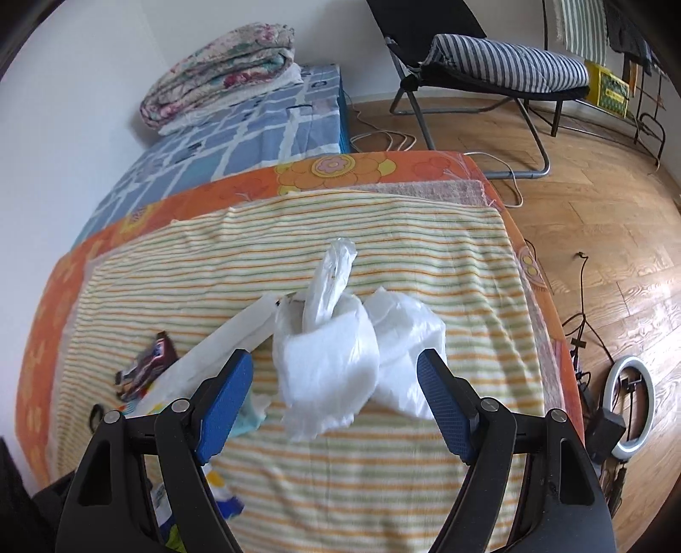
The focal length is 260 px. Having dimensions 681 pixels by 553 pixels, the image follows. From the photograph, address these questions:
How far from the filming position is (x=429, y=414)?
140 millimetres

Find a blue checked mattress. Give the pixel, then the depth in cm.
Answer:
[255,132], 53.4 cm

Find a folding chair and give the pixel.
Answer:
(481,64)

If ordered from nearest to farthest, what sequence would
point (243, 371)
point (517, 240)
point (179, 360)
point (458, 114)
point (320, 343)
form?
point (243, 371)
point (320, 343)
point (179, 360)
point (517, 240)
point (458, 114)

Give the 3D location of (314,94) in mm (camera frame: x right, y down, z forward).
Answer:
(-64, -571, 643)

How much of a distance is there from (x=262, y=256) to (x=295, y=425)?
169 millimetres

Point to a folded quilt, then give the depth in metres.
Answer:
[221,77], 0.743 metres

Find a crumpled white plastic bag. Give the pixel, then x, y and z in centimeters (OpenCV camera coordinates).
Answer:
(340,353), at (0.3, 3.4, 12.4)

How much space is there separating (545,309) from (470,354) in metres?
0.09

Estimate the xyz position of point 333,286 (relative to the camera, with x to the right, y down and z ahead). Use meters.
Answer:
(-0.001, 0.002, 0.151)

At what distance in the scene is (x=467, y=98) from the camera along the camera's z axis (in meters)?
1.16

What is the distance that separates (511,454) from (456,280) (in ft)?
0.54

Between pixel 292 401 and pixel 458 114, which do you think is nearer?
pixel 292 401

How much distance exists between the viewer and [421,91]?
119.5 centimetres

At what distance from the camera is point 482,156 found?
79.5cm

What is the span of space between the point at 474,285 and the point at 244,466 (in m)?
0.22

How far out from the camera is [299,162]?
36.5 cm

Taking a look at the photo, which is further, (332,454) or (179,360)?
(179,360)

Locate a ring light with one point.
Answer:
[630, 409]

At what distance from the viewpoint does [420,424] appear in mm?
145

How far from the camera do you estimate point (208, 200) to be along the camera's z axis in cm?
35.5

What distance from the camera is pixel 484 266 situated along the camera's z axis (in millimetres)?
199
